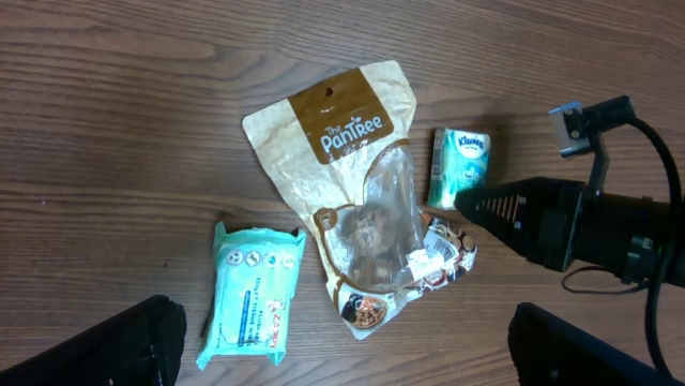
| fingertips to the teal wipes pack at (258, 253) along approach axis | 0.170 meters. |
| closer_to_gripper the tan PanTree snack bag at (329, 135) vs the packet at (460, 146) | The tan PanTree snack bag. |
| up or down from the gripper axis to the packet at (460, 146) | Down. |
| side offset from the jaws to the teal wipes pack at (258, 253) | Left by 0.072 meters. |
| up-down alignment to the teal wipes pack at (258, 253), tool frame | Down by 0.102 meters. |
